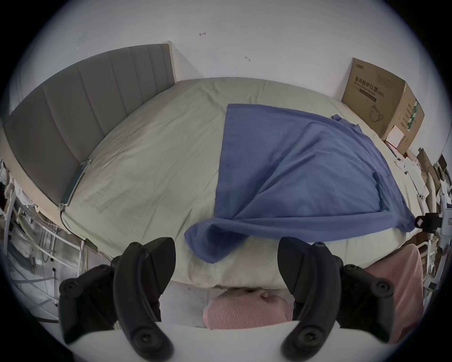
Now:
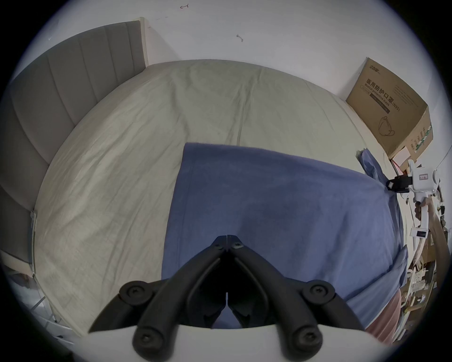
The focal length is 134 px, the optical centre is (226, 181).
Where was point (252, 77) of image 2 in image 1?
[259, 88]
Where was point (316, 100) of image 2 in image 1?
[308, 99]
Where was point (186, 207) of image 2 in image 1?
[229, 134]
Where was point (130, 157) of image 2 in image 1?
[192, 121]
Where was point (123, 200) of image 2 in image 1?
[192, 134]
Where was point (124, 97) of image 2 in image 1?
[170, 99]
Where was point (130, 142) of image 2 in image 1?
[190, 116]
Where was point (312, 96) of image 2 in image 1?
[305, 97]
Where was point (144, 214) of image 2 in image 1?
[206, 137]
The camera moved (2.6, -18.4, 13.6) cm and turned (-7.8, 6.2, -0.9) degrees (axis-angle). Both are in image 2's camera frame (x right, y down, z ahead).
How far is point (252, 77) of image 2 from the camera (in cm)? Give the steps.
Same point in image 1: (259, 88)
Lens distortion: too large to triangulate
Depth by eye: about 41.9 cm
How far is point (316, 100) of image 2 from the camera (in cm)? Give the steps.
Same point in image 1: (308, 99)
Lens distortion: too large to triangulate
Depth by eye: about 41.3 cm
